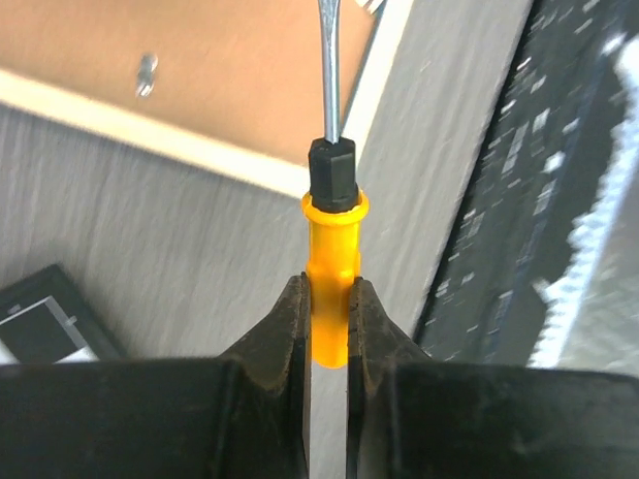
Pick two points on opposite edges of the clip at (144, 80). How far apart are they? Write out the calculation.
Real size ≈ 2.4 cm
Endpoints: (142, 97), (149, 54)
Apparent size = √((149 − 142)² + (97 − 54)²) = 44 px
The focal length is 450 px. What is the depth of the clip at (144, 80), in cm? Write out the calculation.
Distance = focal length × real size / apparent size = 450 × 2.4 / 44 = 24.5 cm
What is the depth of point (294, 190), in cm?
27.6
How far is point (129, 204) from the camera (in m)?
0.27
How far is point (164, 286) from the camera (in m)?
0.29
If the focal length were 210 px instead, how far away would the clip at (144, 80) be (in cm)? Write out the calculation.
Distance = focal length × real size / apparent size = 210 × 2.4 / 44 = 11.5 cm
